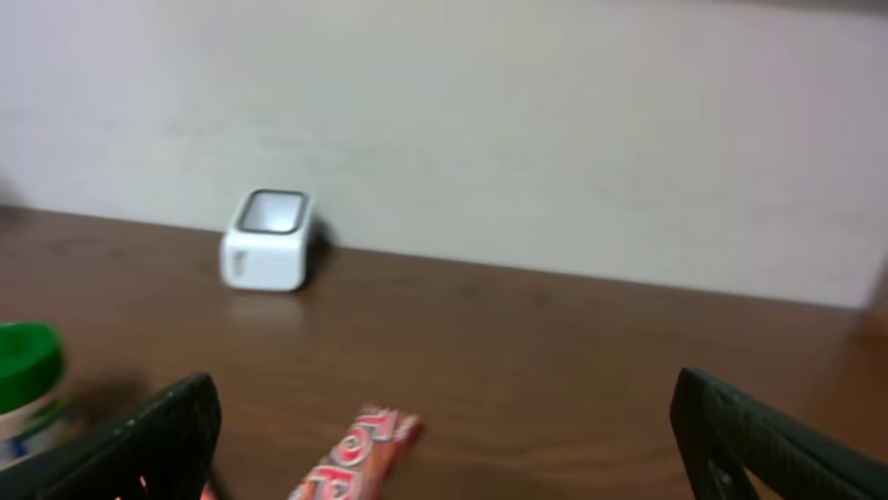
forward distance from fingertips along the gripper's pointing direction to the jar	13 cm
measured depth of the orange packet	28 cm
jaw alignment to the jar	24 cm to the left and 14 cm down
finger alignment to the orange packet	6 cm to the left and 17 cm down
